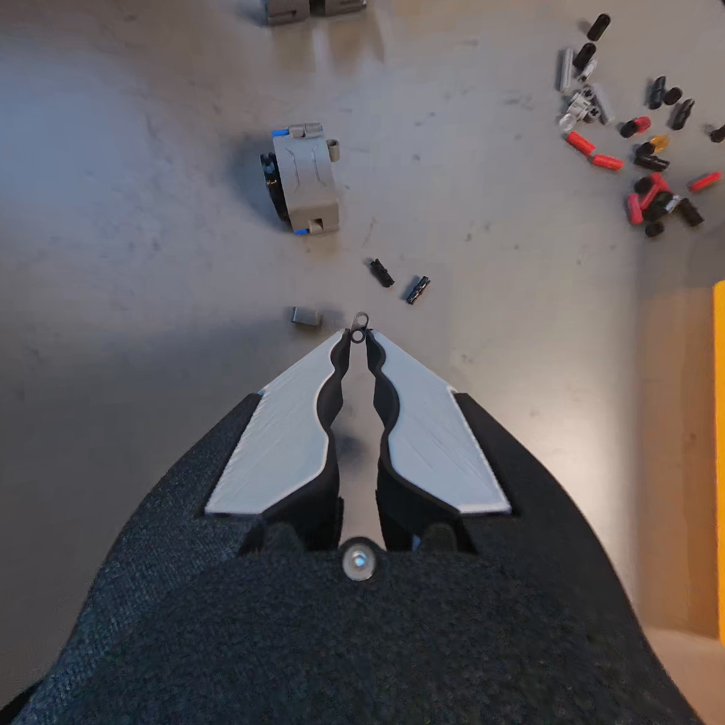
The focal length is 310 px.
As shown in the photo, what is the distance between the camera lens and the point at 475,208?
172 mm

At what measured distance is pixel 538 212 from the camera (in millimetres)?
172

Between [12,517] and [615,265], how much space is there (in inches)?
13.69

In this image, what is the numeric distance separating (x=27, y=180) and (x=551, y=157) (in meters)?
0.292

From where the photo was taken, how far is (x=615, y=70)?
0.178 meters

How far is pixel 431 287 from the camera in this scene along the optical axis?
0.554 feet

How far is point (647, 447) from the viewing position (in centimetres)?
16.4

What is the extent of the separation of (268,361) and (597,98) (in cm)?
23.5

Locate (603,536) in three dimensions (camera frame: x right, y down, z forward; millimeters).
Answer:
(126, 91, 161)

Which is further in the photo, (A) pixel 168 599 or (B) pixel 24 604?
(B) pixel 24 604

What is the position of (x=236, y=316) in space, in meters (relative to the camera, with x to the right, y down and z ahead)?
(-0.069, -0.025, 0.166)

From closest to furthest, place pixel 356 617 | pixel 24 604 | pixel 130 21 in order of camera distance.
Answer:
pixel 356 617
pixel 24 604
pixel 130 21

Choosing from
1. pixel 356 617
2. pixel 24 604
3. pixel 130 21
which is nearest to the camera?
pixel 356 617

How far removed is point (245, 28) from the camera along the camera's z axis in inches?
6.96

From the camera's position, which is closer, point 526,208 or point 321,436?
point 321,436

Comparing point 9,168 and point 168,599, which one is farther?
point 9,168

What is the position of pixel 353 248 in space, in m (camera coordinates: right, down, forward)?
(-0.005, -0.064, 0.170)

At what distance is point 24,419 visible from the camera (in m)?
0.161

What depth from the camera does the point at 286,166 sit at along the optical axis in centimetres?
13.9

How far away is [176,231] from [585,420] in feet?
0.804

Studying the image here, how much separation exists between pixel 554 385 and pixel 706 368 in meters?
0.083

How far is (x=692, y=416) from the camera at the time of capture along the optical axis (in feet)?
0.542

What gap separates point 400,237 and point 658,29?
196 mm
